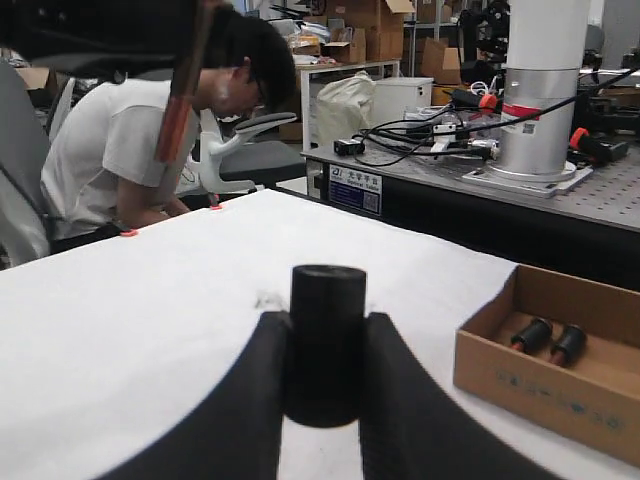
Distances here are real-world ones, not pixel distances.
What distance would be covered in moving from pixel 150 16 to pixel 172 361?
1.054 ft

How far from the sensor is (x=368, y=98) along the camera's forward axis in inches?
131.44

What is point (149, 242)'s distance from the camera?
679 mm

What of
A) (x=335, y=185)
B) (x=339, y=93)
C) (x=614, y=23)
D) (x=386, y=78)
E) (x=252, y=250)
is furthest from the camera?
(x=614, y=23)

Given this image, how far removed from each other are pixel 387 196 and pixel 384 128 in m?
0.236

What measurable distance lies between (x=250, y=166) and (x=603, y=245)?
1666 millimetres

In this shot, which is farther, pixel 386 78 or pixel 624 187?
pixel 386 78

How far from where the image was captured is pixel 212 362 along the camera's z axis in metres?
0.427

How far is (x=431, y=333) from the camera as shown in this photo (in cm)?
46.0

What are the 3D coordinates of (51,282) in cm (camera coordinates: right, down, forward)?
(-32.2, 7.7, 57.5)

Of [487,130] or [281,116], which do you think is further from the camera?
[281,116]

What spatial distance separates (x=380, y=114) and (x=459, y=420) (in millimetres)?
3633

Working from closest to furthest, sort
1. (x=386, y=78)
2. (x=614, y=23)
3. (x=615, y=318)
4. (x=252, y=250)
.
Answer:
1. (x=615, y=318)
2. (x=252, y=250)
3. (x=386, y=78)
4. (x=614, y=23)

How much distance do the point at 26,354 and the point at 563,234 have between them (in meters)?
0.594

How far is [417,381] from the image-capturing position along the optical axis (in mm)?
86

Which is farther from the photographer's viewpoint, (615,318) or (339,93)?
(339,93)

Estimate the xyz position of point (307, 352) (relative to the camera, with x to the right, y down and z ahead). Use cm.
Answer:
(-0.4, 2.9, 10.5)

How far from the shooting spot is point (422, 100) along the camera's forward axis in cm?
364.1

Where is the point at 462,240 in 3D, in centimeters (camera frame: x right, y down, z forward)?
(20.0, 3.4, 70.5)

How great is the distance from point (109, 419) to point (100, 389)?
4.0 centimetres

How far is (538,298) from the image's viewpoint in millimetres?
471

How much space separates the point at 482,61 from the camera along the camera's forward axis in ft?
3.817

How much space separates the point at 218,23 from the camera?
0.690 feet
